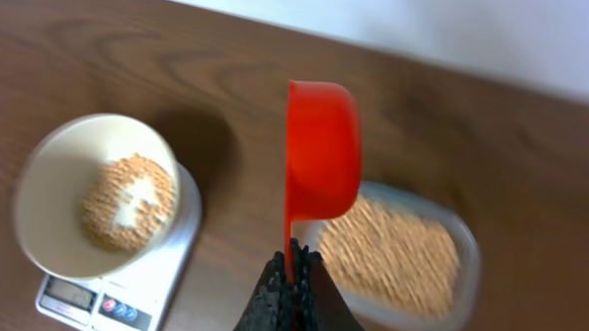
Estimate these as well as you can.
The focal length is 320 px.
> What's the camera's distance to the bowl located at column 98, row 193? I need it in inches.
Approximately 14.7 inches
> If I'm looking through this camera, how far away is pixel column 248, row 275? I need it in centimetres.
Approximately 38.2 centimetres
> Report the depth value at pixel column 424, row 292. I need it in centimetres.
Approximately 32.1 centimetres
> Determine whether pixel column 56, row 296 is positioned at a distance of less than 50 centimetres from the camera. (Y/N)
Y
